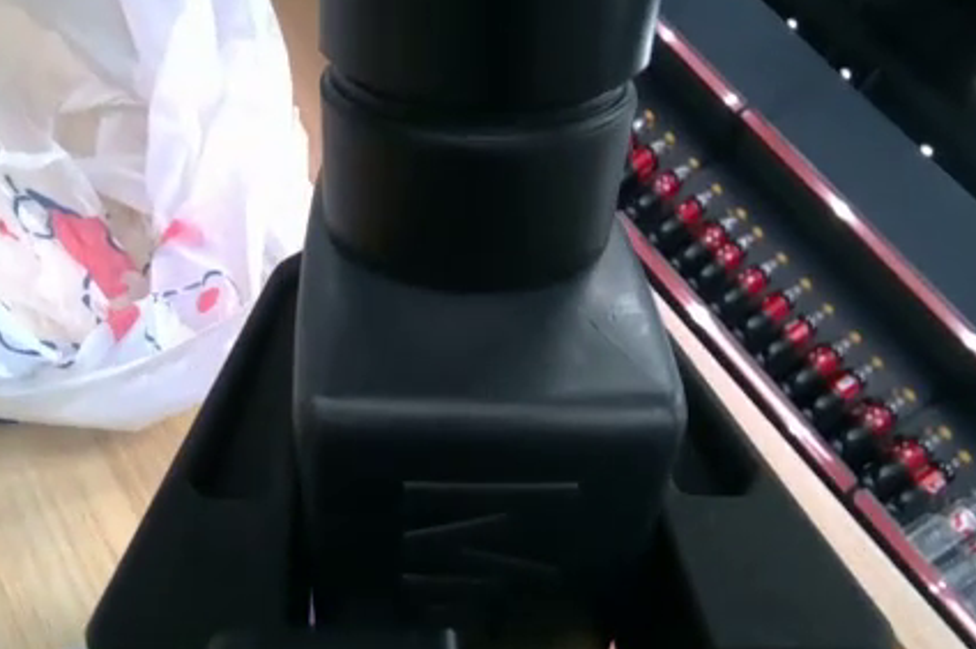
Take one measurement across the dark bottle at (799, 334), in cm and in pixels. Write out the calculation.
Real size ≈ 21.3 cm
Edge pixels: (769, 371), (826, 304)
Size in the image = √((826 - 769)² + (371 - 304)²) = 88 px
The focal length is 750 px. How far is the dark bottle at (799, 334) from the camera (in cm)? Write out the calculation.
Distance from the camera = focal length × real size / size in the image = 750 × 21.3 / 88 = 181.5 cm
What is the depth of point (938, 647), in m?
0.298
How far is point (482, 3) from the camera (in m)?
0.062
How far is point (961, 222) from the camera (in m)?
1.816
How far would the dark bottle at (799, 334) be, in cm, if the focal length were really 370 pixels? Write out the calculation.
Distance from the camera = focal length × real size / size in the image = 370 × 21.3 / 88 = 89.6 cm
